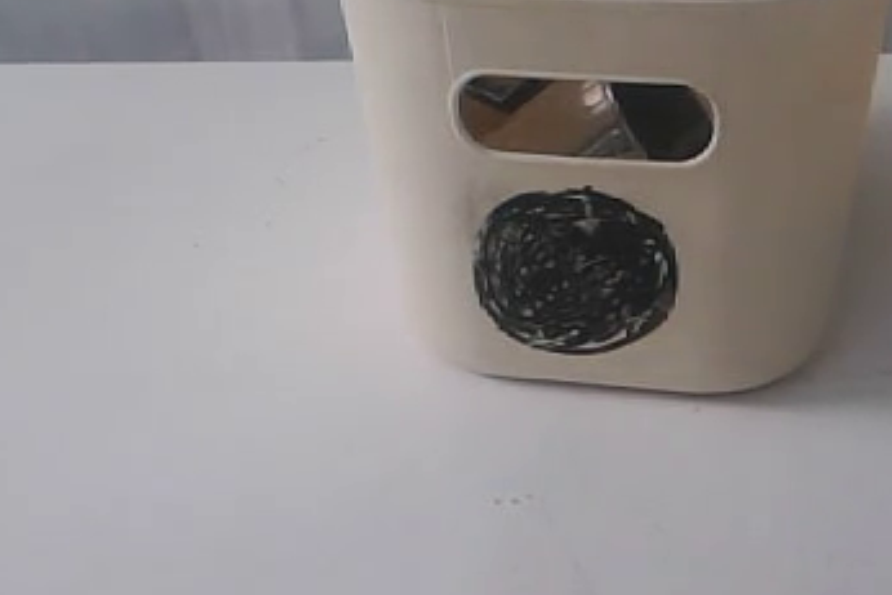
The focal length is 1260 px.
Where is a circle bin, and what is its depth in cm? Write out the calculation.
Pixel: (601, 271)
Endpoints: (364, 103), (867, 103)
Span in pixels = 867 - 364 = 503 px
Actual span ~ 15.4 cm
Depth = focal length * actual span / span in pixels = 1260 * 15.4 / 503 = 38.6 cm
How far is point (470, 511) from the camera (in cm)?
39.2
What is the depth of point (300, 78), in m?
0.698
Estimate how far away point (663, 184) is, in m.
0.380
